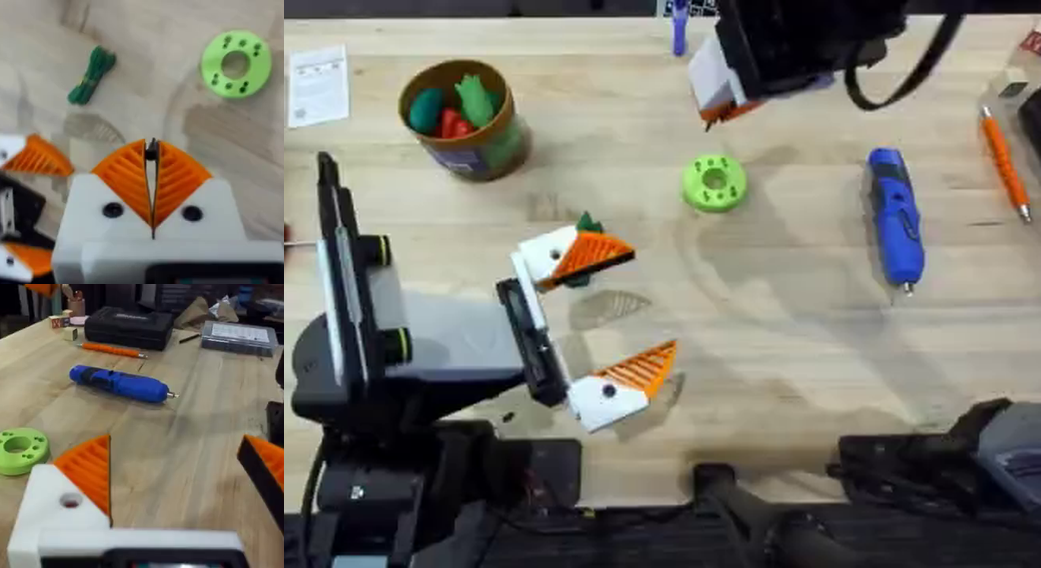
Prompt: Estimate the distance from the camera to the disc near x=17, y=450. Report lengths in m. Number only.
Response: 0.412

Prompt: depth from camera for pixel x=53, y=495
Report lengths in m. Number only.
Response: 0.128

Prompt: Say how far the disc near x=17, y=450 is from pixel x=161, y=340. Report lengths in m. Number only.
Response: 0.503

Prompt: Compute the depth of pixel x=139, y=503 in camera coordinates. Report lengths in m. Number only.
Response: 0.362

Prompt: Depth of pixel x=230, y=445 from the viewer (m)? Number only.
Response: 0.480

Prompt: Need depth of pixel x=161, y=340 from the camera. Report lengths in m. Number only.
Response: 0.770

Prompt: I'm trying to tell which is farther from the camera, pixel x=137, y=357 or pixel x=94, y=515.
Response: pixel x=137, y=357

